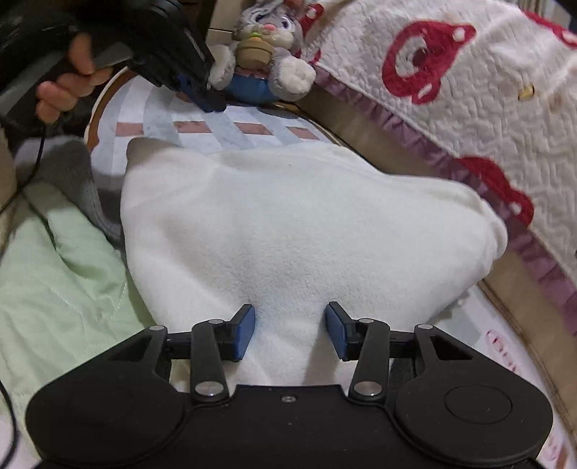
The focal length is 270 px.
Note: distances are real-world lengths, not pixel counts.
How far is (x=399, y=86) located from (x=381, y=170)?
19.8cm

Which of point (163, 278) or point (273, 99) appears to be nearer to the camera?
point (163, 278)

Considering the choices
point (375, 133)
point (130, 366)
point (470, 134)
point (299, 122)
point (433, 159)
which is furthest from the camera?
point (299, 122)

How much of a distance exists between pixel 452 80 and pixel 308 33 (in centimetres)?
49.5

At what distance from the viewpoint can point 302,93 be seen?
58.9 cm

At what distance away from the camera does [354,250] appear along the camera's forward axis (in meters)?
0.16

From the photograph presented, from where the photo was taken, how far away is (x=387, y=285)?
149mm

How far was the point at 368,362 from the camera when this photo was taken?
69 mm

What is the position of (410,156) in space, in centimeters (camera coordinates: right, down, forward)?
(24.4, -18.3, 46.8)

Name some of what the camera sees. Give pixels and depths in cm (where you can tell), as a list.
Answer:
- white fleece garment [299, 224]
- green cloth [61, 274]
- checked bed sheet [202, 126]
- grey plush rabbit [271, 47]: 54.8 cm
- grey cloth [79, 173]

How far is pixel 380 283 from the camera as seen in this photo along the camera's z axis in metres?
0.15

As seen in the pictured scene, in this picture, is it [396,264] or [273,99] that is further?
[273,99]

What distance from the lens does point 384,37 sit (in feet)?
1.50

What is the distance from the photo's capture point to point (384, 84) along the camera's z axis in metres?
0.49

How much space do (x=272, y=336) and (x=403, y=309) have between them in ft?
0.26

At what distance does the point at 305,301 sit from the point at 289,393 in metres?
0.09

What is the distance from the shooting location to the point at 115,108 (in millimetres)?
406

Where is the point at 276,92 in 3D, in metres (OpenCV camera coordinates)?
(-0.025, -0.382, 0.579)
